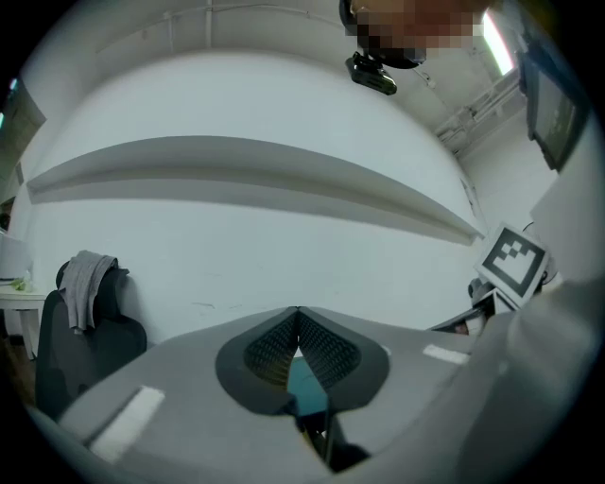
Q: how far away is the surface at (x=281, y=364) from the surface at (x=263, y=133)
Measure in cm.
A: roughly 54.1 cm
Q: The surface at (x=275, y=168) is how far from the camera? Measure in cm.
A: roughly 51.4 cm
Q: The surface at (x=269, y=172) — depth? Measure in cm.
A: roughly 53.6 cm
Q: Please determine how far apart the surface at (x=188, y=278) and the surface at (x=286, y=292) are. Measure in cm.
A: roughly 33.3 cm
